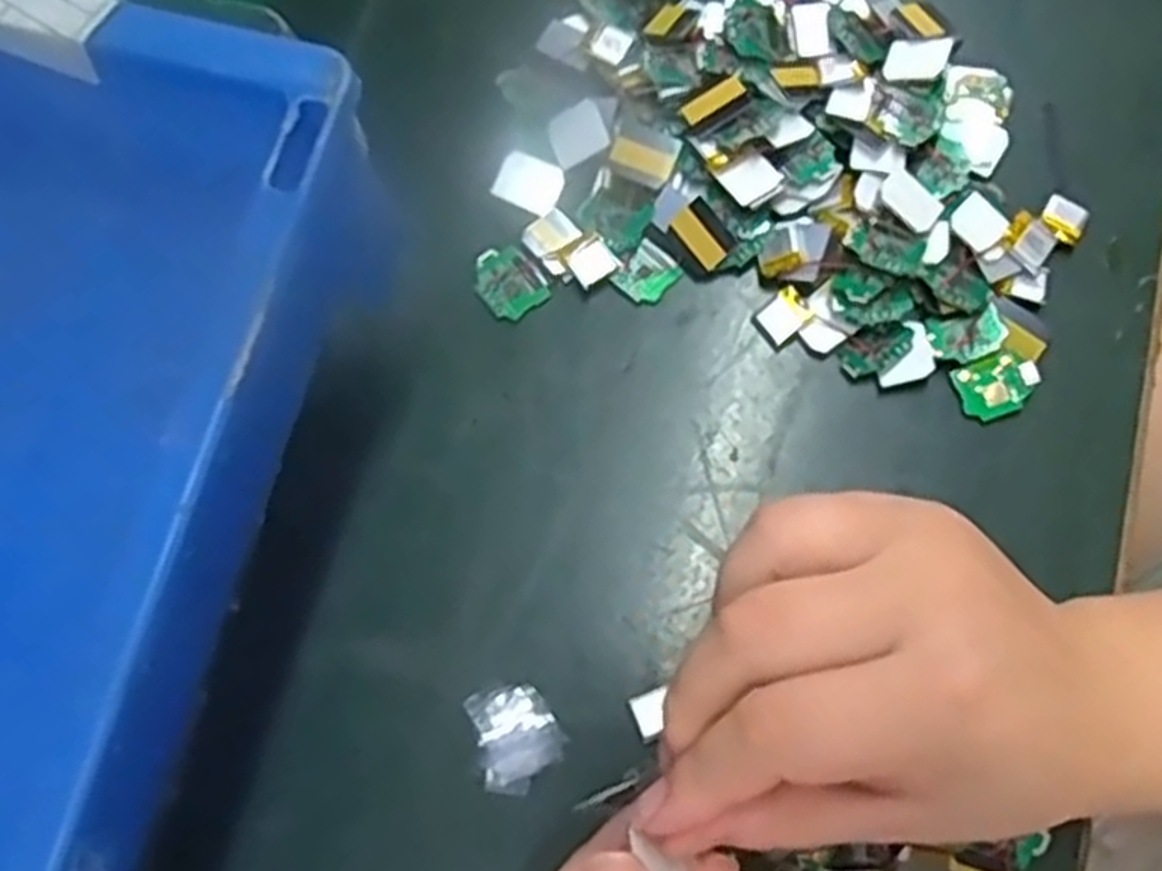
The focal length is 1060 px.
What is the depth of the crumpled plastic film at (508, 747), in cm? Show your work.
Opposite edges: (494, 687), (523, 794)
True size ≈ 3.4 cm
Apparent size = sqrt((523 - 494)^2 + (794 - 687)^2) = 111 px
Distance = focal length * true size / apparent size = 1060 * 3.4 / 111 = 32.5 cm
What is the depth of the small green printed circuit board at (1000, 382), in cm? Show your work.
Opposite edges: (959, 404), (1040, 372)
True size ≈ 2.9 cm
Apparent size = sqrt((1040 - 959)^2 + (404 - 372)^2) = 87 px
Distance = focal length * true size / apparent size = 1060 * 2.9 / 87 = 35.3 cm
